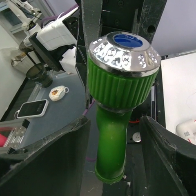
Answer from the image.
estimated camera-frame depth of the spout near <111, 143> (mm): 108
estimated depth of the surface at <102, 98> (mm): 94
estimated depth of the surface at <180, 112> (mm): 465
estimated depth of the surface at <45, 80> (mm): 837
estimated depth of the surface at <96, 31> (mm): 160
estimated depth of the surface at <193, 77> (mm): 519
